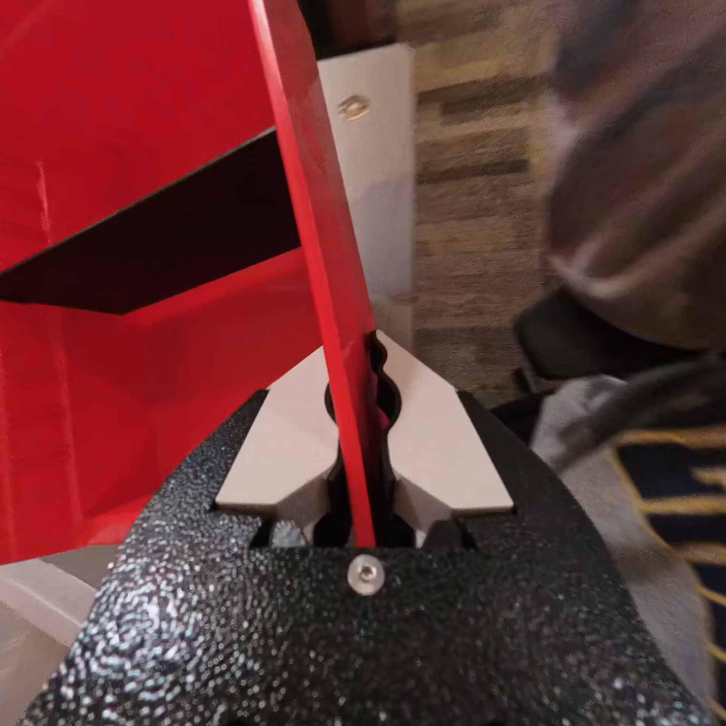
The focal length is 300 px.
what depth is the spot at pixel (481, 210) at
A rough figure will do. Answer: ~104 centimeters
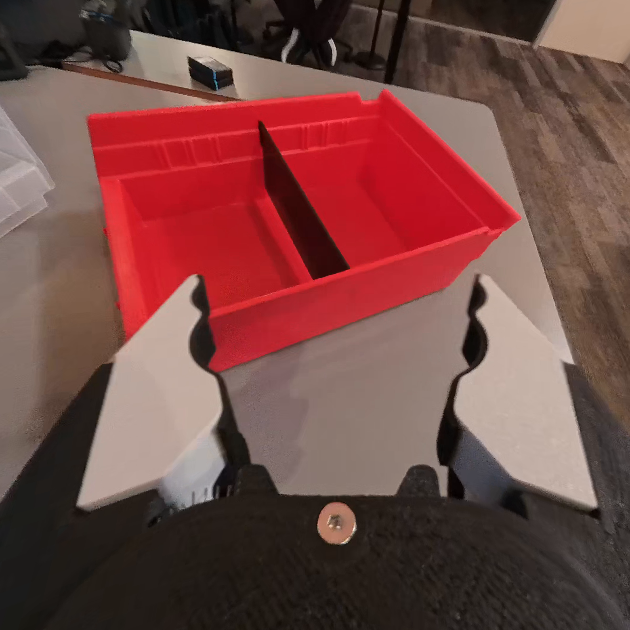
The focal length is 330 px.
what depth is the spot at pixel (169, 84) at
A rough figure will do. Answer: ~49 centimeters
